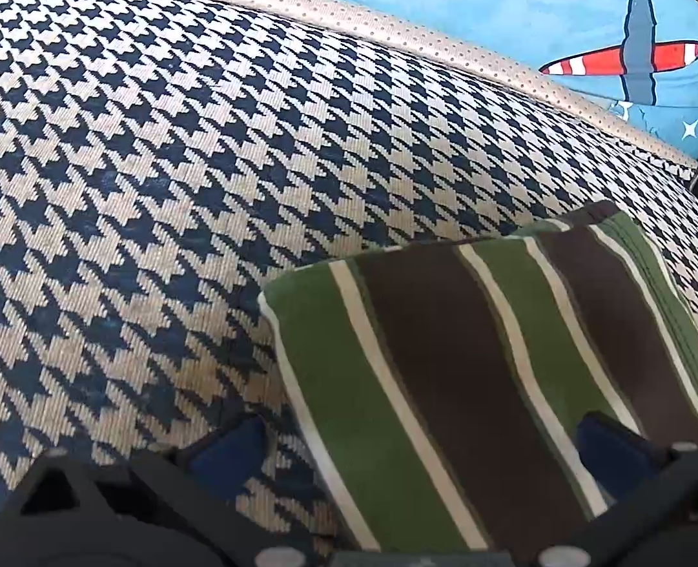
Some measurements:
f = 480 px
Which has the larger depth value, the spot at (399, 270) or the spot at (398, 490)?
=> The spot at (399, 270)
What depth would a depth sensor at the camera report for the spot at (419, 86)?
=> ~302 mm
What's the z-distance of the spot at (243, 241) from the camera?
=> ~193 mm
